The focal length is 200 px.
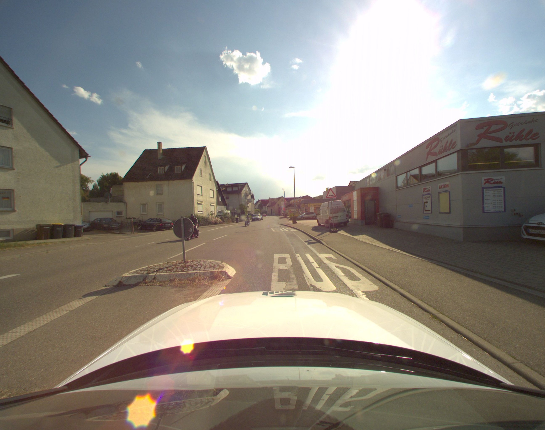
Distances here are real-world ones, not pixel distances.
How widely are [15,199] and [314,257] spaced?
19624 mm

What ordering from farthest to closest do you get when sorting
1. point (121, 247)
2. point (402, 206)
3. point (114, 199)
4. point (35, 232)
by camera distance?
point (114, 199) > point (35, 232) > point (402, 206) > point (121, 247)

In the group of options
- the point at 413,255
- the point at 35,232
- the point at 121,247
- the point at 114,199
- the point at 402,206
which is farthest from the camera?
the point at 114,199

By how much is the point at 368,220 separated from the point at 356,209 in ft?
7.17

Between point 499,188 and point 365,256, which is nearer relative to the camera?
point 365,256

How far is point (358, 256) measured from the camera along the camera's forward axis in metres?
6.95

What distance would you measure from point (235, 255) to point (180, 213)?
2439 cm

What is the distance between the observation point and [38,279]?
5035 mm

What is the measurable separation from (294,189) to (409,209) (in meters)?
18.3

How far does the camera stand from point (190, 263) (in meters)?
5.50

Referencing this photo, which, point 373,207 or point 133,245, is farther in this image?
point 373,207

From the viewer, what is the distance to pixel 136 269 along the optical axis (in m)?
5.93

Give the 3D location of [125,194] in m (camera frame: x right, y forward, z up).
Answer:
(-21.58, 29.20, 2.76)

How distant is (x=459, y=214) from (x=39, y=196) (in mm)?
24826

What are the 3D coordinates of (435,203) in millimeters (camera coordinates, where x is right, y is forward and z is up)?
(7508, 9600, 482)

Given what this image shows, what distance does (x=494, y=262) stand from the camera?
5238 millimetres

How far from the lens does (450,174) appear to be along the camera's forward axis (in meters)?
8.62

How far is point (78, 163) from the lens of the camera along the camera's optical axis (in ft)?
54.2

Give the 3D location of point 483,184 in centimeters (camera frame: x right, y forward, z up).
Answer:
(800, 787, 110)

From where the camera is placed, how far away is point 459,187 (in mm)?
8069

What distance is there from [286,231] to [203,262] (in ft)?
41.4

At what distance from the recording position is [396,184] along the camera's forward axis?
13766 millimetres

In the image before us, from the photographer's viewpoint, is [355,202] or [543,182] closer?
[543,182]
